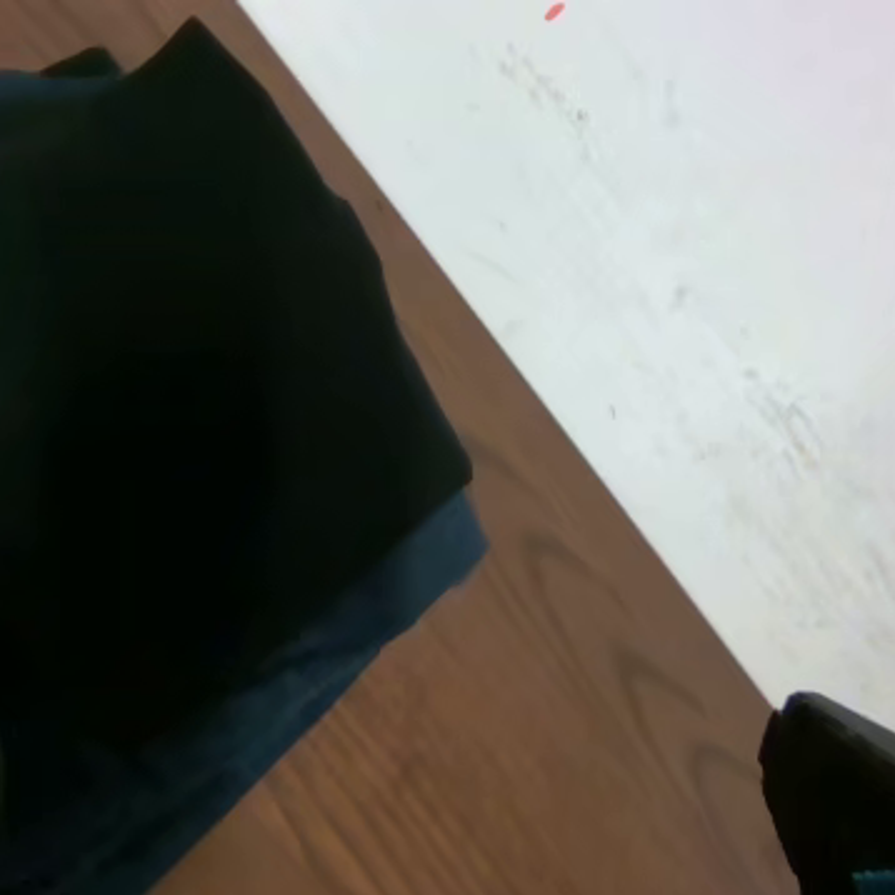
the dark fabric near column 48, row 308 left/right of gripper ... Left
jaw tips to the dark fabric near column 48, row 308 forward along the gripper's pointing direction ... 6.7 inches
